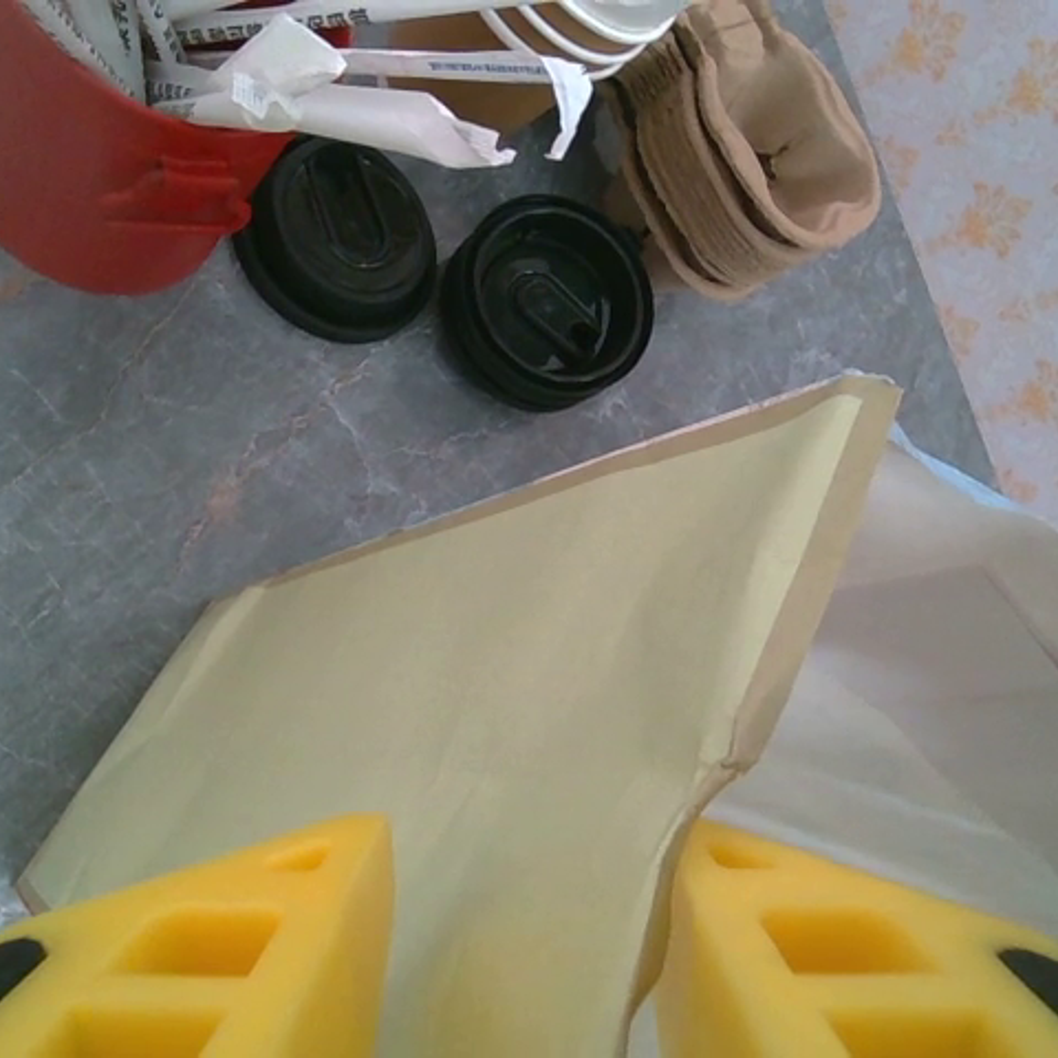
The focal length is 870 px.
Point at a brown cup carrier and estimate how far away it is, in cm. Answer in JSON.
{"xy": [748, 155], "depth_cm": 37.7}
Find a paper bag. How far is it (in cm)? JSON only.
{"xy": [556, 783], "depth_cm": 10.6}
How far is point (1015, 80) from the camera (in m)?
0.610
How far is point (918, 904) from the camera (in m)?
0.070
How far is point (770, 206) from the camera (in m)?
0.376
